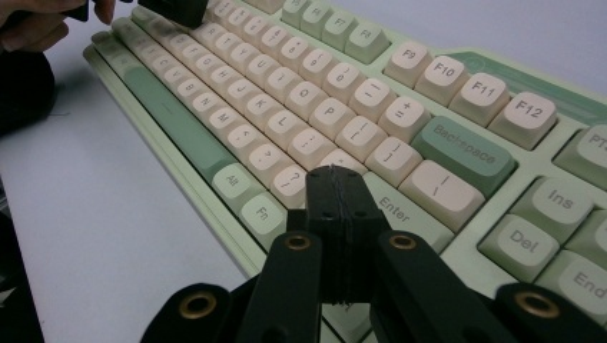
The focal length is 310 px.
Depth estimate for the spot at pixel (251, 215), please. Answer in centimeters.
approx. 13.2 cm
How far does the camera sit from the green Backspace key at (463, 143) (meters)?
approx. 0.123 m
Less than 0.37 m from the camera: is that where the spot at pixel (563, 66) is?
yes
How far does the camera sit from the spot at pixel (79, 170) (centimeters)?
approx. 20.8 cm
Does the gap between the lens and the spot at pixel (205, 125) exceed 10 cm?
yes
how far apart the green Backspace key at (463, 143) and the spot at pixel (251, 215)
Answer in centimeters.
approx. 9.1 cm
